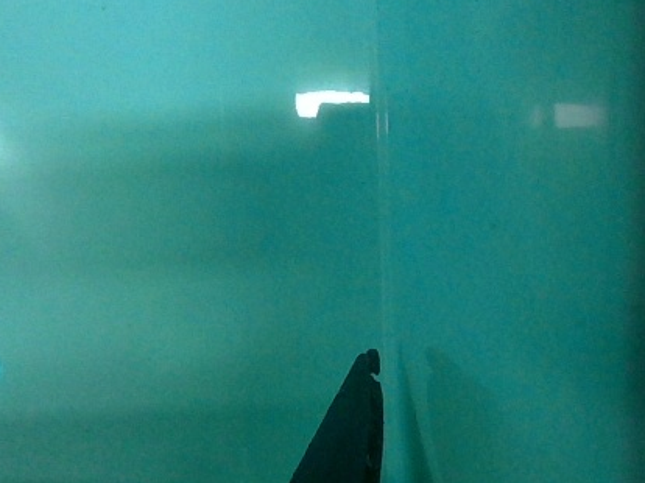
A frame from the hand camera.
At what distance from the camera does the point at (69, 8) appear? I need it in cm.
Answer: 12.6
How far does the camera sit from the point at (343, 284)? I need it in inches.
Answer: 5.1
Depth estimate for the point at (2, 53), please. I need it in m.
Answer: 0.128
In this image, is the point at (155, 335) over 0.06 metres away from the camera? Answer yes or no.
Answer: yes
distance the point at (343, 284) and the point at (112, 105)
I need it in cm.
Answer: 6.1
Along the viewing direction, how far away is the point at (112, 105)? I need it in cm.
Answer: 12.9
